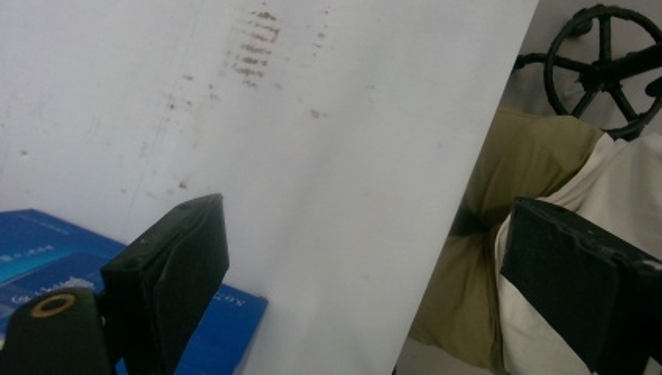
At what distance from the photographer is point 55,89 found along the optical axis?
0.321 meters

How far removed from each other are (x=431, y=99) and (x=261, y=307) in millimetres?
254

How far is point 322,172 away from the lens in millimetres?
328

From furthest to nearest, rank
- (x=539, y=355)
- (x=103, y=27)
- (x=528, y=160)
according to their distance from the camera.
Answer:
(x=528, y=160) → (x=539, y=355) → (x=103, y=27)

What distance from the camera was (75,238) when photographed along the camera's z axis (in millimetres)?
296

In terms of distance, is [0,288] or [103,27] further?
[103,27]

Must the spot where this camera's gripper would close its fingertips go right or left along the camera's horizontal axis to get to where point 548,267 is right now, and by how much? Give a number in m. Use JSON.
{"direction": "right", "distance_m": 0.041}

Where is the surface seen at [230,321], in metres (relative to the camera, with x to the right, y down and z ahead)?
(-0.081, 0.106, 0.270)

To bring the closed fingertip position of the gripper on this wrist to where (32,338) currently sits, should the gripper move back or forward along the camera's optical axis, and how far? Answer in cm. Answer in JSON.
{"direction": "back", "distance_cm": 6.2}

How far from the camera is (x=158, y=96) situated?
0.323 metres

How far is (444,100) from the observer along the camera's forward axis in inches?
12.94

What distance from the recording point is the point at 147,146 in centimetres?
32.4

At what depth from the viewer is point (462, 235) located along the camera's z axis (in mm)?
542

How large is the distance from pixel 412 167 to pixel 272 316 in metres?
0.200

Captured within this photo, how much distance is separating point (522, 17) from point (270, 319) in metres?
0.384

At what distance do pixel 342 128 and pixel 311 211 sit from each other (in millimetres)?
85

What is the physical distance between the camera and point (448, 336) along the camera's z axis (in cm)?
46.1

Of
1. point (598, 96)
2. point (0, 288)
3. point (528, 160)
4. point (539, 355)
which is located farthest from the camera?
point (598, 96)

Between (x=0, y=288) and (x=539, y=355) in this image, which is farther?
(x=539, y=355)

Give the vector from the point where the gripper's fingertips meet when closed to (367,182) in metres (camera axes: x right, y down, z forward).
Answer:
(0.025, -0.013, 0.216)

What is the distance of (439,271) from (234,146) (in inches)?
13.07

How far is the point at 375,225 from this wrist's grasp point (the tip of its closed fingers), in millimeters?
222

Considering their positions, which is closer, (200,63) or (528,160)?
(200,63)

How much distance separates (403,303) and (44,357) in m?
0.319

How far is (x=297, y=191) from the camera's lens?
328 millimetres

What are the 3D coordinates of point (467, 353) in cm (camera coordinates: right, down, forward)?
(18.5, 22.5, 45.7)

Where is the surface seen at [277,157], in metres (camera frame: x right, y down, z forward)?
(-0.052, -0.030, 0.327)
